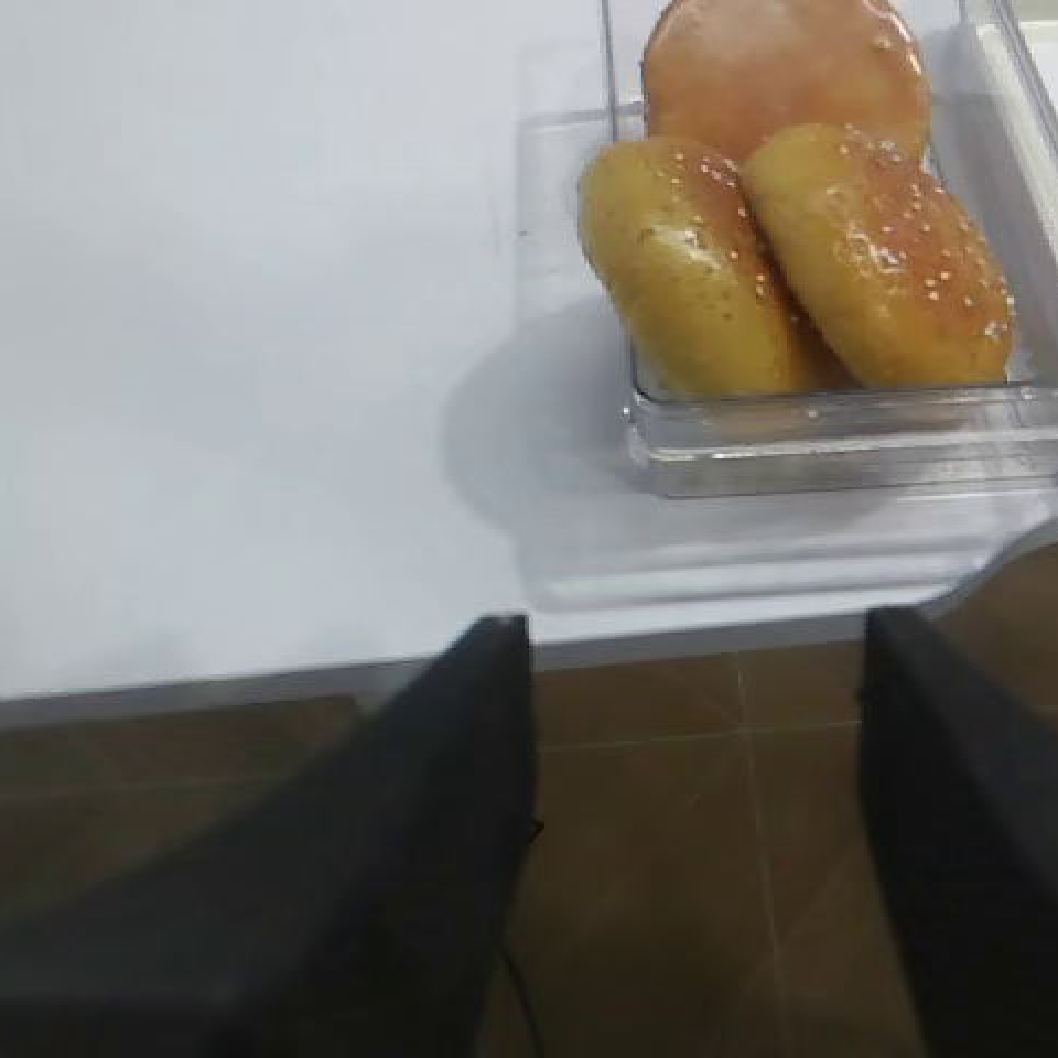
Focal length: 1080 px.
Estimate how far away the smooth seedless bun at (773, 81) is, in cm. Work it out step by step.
Actual span ≈ 9.1 cm
Opposite edges: (644, 81), (926, 81)
Span in the image = 926 - 644 = 282 px
Depth = focal length × actual span / span in the image = 1080 × 9.1 / 282 = 34.9 cm
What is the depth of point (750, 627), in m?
0.29
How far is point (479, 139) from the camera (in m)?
0.39
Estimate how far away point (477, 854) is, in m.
0.10
